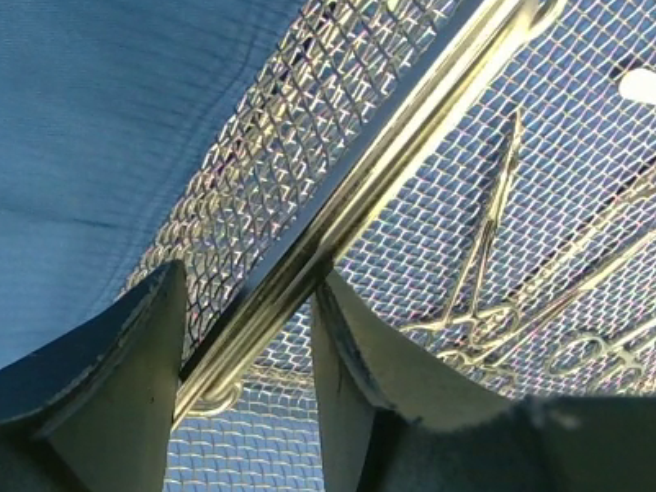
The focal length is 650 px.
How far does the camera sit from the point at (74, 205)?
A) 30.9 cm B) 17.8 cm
B
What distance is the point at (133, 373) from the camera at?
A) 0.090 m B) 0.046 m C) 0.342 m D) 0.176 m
A
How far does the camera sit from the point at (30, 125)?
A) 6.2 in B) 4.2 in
A
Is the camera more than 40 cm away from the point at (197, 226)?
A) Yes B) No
B
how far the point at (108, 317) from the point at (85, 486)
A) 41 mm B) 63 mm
A
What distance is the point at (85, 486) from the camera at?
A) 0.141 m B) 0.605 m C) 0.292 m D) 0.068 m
D
